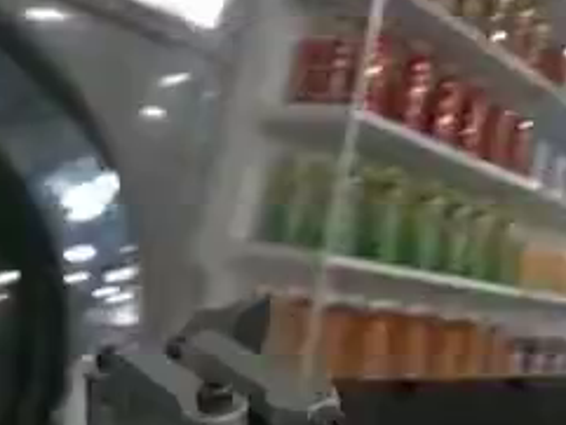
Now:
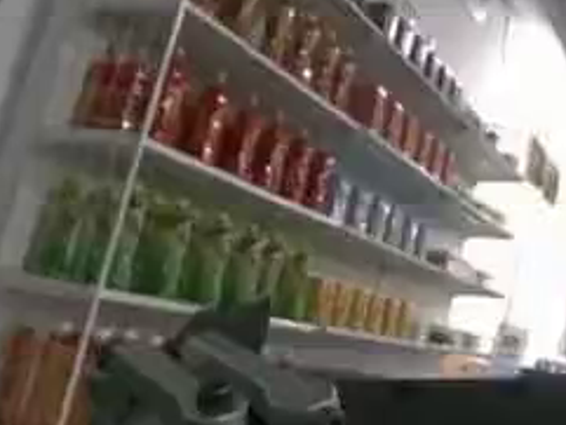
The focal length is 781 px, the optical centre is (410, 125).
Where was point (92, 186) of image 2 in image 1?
[310, 158]
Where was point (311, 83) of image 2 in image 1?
[505, 48]
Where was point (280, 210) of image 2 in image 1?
[483, 175]
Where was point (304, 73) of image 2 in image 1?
[497, 39]
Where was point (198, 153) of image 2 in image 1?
[405, 122]
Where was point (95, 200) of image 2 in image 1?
[313, 172]
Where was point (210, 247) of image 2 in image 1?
[420, 214]
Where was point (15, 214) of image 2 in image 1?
[243, 188]
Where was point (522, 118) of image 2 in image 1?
out of view
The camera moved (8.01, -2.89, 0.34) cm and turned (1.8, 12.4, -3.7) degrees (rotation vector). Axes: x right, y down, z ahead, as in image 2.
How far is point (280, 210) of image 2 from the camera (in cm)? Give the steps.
Match in image 1: (483, 175)
Lens distortion: small
Without the rotation = (483, 175) rotated by (-1.8, -12.4, 3.7) degrees = (309, 199)
Parallax in x = 309 - 280 = 29 px
Pixels from centre = 309 - 410 = -101 px
Depth = (focal length * move right - pixels from centre * move ahead) / parallax = (781 * 8.01 - (-101) * 0.34) / 29 = (6255.81 - (-34.34)) / 29 = 6290.15 / 29 = 216.9 cm
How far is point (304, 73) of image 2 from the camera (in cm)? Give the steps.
Match in image 1: (497, 39)
Lens distortion: small
Without the rotation = (497, 39) rotated by (-1.8, -12.4, 3.7) degrees = (332, 64)
Parallax in x = 332 - 304 = 28 px
Pixels from centre = 332 - 410 = -78 px
Depth = (focal length * move right - pixels from centre * move ahead) / parallax = (781 * 8.01 - (-78) * 0.34) / 28 = (6255.81 - (-26.52)) / 28 = 6282.33 / 28 = 224.4 cm
